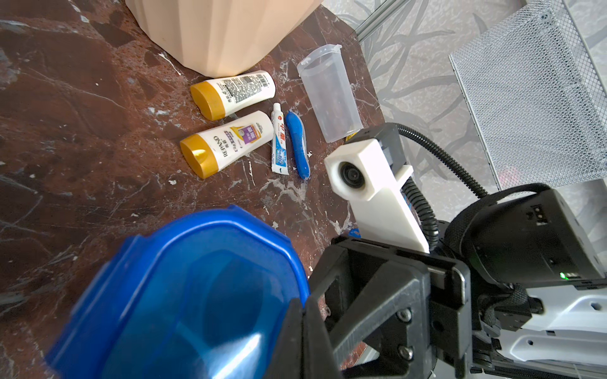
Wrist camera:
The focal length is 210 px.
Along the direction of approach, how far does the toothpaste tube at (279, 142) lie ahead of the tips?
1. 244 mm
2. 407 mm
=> 1
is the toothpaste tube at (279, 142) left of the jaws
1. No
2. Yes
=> 2
